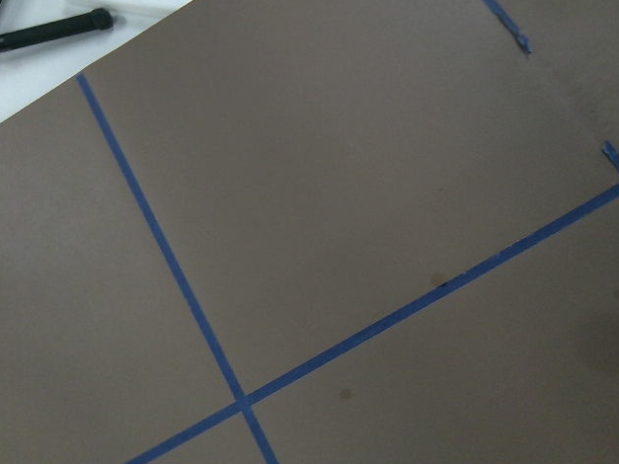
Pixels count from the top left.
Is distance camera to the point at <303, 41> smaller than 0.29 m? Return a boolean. False
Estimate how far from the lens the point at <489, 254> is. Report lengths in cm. 41.0 cm
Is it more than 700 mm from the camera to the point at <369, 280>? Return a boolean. False
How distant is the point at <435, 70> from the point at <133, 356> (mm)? 401 mm
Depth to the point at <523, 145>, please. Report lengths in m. 0.420 m
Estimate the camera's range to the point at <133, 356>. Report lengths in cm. 44.1 cm
